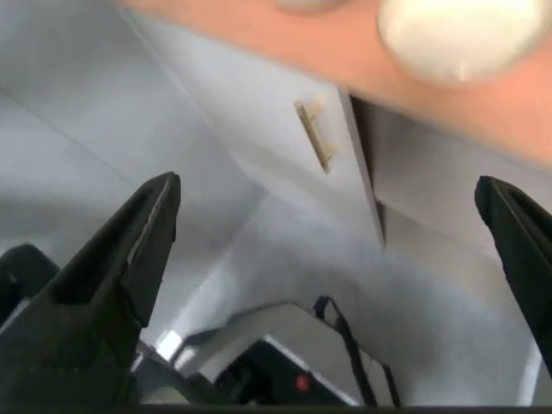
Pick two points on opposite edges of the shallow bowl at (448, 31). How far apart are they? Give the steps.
Real span ≈ 13.6 cm
Endpoints: (379, 31), (546, 31)
Span in the image = 546 − 379 = 167 px
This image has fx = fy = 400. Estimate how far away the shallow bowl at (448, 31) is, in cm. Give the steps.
Depth = focal length × real span / span in the image = 400 × 13.6 / 167 = 32.6 cm
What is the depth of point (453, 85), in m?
0.34
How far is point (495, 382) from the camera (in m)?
0.86
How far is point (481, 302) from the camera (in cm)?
83.8
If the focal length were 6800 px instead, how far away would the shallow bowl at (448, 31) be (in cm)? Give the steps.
Depth = focal length × real span / span in the image = 6800 × 13.6 / 167 = 553.8 cm
